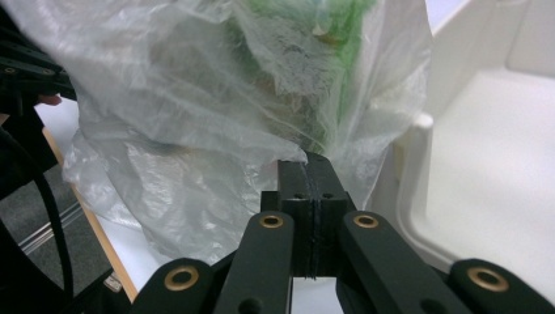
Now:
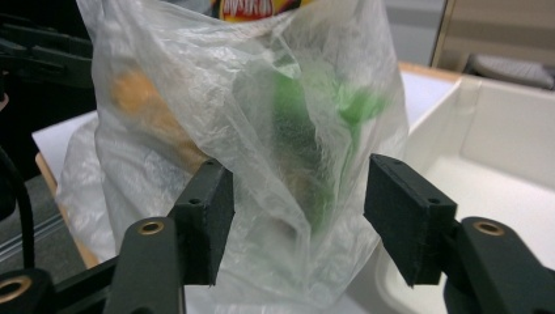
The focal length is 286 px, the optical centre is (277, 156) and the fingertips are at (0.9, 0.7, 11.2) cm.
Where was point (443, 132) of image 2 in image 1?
[482, 38]
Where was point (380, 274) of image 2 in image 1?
[402, 210]
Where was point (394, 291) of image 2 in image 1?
[421, 229]
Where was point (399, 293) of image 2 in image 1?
[427, 231]
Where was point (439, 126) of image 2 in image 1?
[476, 28]
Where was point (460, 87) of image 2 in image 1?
out of view
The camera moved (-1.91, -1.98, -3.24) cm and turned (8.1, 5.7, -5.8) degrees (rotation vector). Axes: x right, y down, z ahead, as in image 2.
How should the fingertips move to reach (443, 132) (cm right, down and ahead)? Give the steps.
Match in image 1: (482, 38)
Lens distortion: small
Corrected for the turn = (482, 38) rotated by (-8.1, -5.7, 5.8) degrees = (442, 106)
Shift in y = 106 − 132 = -26 px
Pixels from centre = 106 − 156 = -50 px
Depth = (focal length × move down − pixels from centre × move ahead) / shift = (286 × (-1.98) − (-50) × (-3.24)) / (-26) = (-566.28 − 162) / (-26) = -728.28 / (-26) = 28.0 cm
Right of the camera ≈ 16.4 cm
Down from the camera ≈ -2.4 cm
From the fingertips = (right, down, depth) − fingertips = (16.4, -2.4, 28.0) − (0.9, 0.7, 11.2) = (15.5, -3.1, 16.8) cm
Between the fingers? no
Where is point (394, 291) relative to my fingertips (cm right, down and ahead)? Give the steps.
Match in image 1: (421, 229)
Lens distortion: small
Corrected for the turn = (421, 229) rotated by (-8.1, -5.7, 5.8) degrees = (383, 283)
Shift in x = 383 − 394 = -11 px
Pixels from centre = 383 − 277 = 106 px
Depth = (focal length × move right − pixels from centre × move ahead) / shift = (286 × (-1.91) − 106 × (-3.24)) / (-11) = (-546.26 − (-343.44)) / (-11) = -202.82 / (-11) = 18.4 cm
Right of the camera = (x − centre x) × depth / focal length = (394 − 277) × 18.4 / 286 = 7.5 cm
Down from the camera = (y − centre y) × depth / focal length = (291 − 156) × 18.4 / 286 = 8.7 cm
From the fingertips = (right, down, depth) − fingertips = (7.5, 8.7, 18.4) − (0.9, 0.7, 11.2) = (6.6, 8.0, 7.2) cm
Between the fingers? no
